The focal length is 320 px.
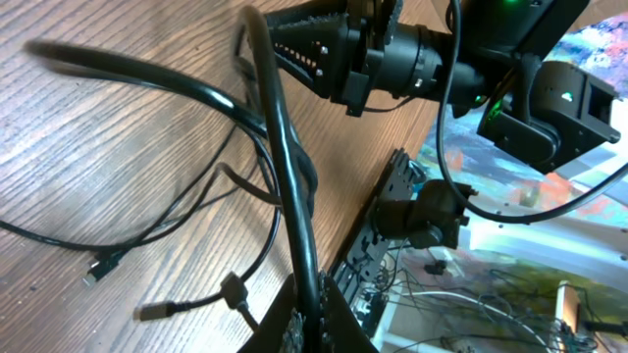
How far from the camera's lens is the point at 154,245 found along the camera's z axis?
0.335 meters

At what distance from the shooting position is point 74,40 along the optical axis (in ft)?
1.010

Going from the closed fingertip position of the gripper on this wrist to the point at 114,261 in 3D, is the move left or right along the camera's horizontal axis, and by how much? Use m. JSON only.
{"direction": "left", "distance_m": 0.195}

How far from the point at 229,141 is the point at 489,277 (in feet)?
5.263

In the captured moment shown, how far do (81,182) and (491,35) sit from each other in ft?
1.218

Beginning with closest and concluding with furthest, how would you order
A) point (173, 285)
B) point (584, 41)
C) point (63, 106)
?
point (63, 106)
point (173, 285)
point (584, 41)

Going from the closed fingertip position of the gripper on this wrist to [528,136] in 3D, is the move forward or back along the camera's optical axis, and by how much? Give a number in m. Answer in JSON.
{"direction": "forward", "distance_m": 0.152}

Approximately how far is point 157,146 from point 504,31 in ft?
1.105

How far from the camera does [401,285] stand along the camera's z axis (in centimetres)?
169.8

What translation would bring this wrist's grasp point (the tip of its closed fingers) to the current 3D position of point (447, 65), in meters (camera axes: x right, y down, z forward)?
(0.108, -0.123, 0.160)

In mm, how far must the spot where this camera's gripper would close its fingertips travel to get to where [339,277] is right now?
394

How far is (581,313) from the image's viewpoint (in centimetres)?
133.5

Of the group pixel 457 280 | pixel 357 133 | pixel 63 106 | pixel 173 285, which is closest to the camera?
pixel 63 106

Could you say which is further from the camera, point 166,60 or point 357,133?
point 357,133

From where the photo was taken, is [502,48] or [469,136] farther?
[469,136]

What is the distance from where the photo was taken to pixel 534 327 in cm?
116.2

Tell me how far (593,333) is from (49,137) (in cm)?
186.6

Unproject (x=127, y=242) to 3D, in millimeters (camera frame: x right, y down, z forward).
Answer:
(-189, 66, 319)

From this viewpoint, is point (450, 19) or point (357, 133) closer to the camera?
point (450, 19)

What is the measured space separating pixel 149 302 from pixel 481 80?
1.238 ft

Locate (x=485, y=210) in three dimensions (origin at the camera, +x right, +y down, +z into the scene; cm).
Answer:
(21.4, 4.2, 40.0)

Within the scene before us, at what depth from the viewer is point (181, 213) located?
356mm

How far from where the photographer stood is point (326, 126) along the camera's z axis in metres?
0.507

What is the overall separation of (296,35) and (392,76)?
0.273ft

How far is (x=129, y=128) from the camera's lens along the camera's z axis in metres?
0.330

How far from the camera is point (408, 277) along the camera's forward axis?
5.811 feet

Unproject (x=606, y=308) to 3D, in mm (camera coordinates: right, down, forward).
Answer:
(1198, 540, 1298)
